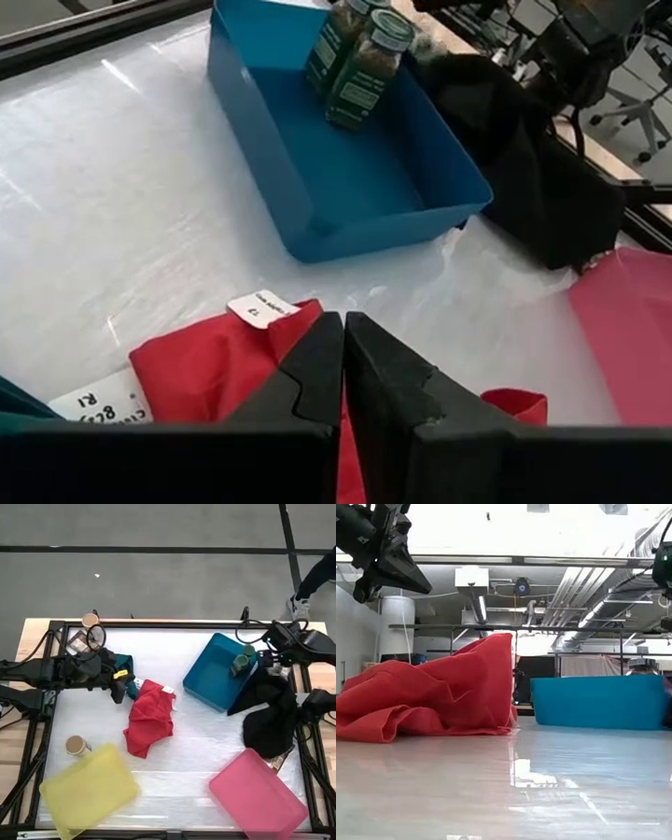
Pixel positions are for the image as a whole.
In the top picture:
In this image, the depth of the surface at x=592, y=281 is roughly 0.459 meters.
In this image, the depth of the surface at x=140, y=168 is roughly 0.341 meters.
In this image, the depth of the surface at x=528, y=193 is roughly 0.485 meters.
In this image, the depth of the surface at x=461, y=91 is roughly 0.510 meters.
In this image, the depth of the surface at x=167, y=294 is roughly 0.296 meters.
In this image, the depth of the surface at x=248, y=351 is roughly 0.269 meters.
